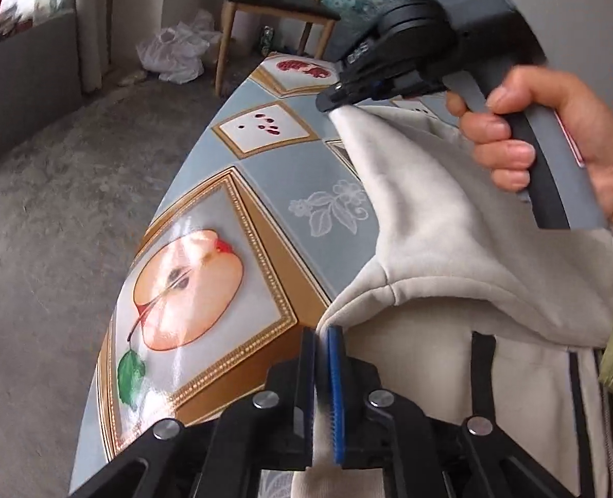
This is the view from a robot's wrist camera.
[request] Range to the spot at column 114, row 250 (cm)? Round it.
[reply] 61 centimetres.
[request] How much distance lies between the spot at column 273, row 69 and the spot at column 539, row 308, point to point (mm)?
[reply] 330 millimetres.
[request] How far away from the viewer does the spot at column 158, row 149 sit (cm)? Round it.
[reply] 83 centimetres.
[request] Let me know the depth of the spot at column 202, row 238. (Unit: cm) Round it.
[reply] 16 centimetres.
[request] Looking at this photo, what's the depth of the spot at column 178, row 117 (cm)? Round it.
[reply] 94 centimetres.
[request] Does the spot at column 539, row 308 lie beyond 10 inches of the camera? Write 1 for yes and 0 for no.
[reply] 0
